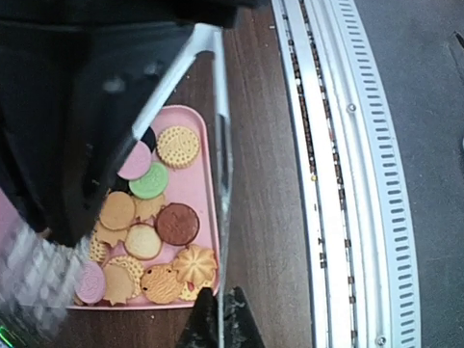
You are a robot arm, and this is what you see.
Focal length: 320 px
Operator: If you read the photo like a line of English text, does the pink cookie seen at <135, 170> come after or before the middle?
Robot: Before.
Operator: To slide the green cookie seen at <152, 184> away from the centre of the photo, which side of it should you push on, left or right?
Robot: Right.
